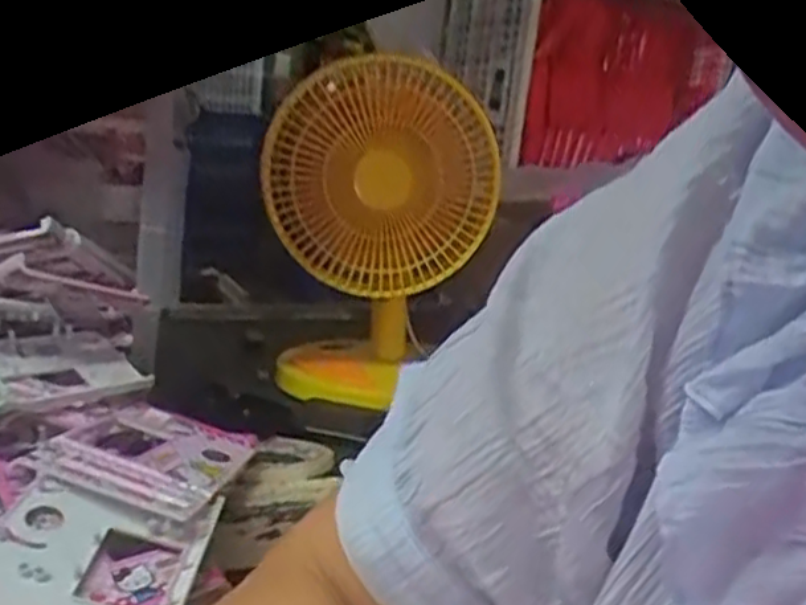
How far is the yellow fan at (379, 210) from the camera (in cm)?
86.9
